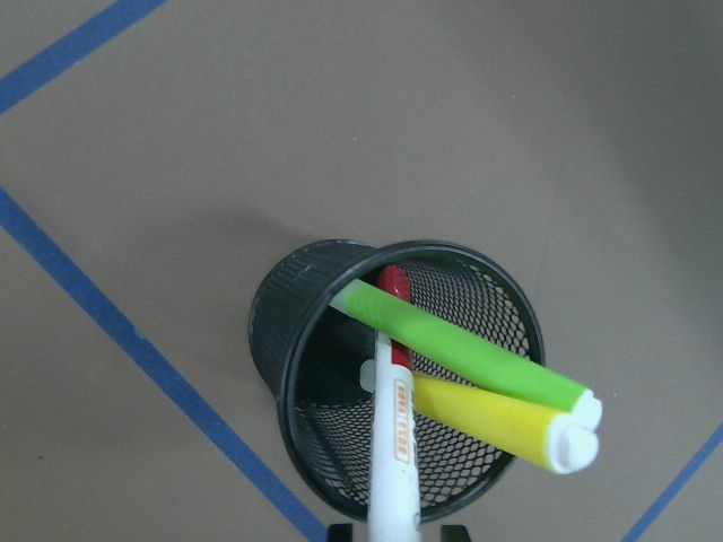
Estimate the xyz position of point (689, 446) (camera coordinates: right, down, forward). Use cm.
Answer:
(21.4, 11.3, 34.0)

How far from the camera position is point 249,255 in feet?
0.768

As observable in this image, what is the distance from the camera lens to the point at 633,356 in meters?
0.315

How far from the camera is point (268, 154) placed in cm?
23.2

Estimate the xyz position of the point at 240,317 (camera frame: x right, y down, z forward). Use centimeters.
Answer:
(-5.4, 2.0, 23.5)

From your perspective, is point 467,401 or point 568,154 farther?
point 568,154

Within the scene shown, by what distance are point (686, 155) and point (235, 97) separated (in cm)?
26.3

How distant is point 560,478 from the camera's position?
30.7 centimetres

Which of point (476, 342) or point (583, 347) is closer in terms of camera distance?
point (476, 342)

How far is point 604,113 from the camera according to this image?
290 mm

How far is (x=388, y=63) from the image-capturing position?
0.807ft

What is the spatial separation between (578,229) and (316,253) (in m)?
0.156

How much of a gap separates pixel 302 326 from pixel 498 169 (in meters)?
0.166

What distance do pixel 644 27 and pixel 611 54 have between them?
1.11 inches

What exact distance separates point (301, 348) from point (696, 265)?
0.287 metres

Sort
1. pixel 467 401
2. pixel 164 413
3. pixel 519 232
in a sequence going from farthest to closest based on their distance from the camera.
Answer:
pixel 519 232, pixel 164 413, pixel 467 401

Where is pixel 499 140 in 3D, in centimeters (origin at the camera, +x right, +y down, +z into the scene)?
(7.1, -6.8, 27.0)

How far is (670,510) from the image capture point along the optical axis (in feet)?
1.117

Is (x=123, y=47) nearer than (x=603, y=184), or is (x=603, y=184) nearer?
(x=123, y=47)

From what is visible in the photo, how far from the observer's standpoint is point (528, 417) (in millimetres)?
138

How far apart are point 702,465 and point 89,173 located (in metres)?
0.399

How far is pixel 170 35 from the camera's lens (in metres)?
0.214

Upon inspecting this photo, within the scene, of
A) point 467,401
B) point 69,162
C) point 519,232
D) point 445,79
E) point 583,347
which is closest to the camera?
point 467,401
